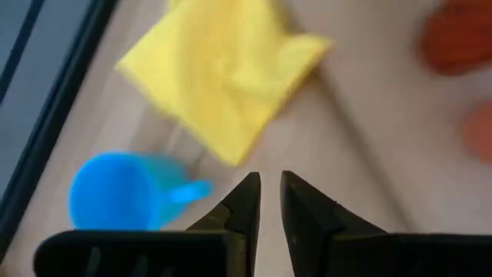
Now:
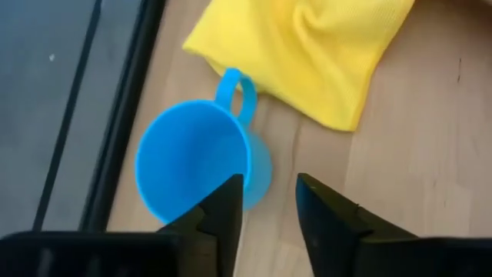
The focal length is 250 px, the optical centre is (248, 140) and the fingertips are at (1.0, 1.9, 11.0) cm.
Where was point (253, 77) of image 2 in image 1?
[172, 106]
